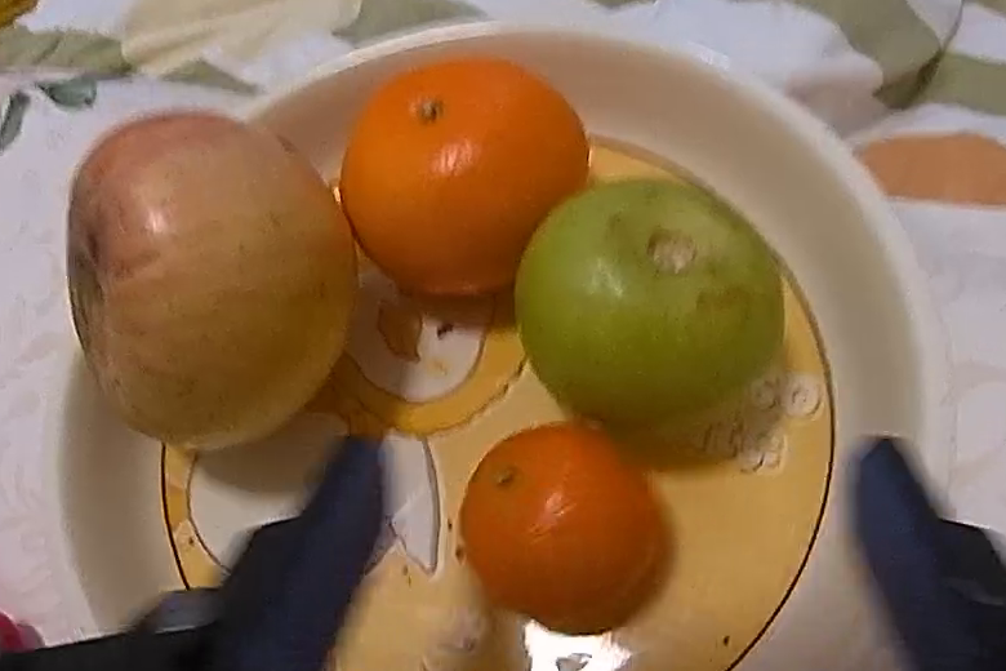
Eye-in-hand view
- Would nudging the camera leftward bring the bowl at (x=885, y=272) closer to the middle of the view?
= no
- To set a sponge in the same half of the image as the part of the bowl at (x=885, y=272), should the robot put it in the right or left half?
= right
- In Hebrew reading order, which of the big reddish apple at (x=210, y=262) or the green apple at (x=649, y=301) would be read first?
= the green apple
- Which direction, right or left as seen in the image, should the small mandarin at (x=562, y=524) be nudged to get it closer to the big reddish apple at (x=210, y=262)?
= left
